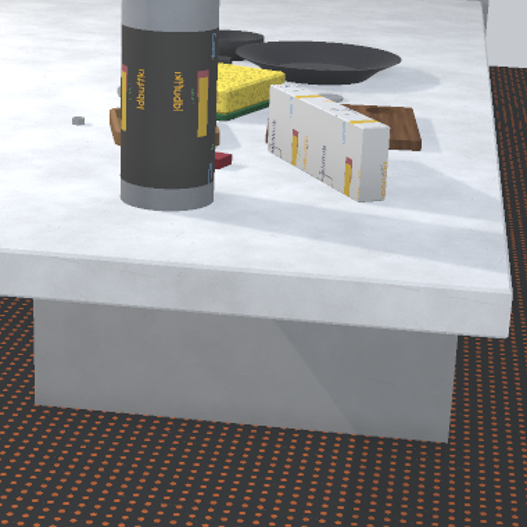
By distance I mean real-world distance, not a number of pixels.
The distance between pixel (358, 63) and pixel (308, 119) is 42.9 cm.
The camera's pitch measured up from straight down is 72°.
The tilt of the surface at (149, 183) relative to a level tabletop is 89°.
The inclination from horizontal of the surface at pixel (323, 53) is 26°.
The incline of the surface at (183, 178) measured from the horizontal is 90°.
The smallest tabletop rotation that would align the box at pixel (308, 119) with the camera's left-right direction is 66°.
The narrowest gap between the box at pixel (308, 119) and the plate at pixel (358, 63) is 23.7 cm.
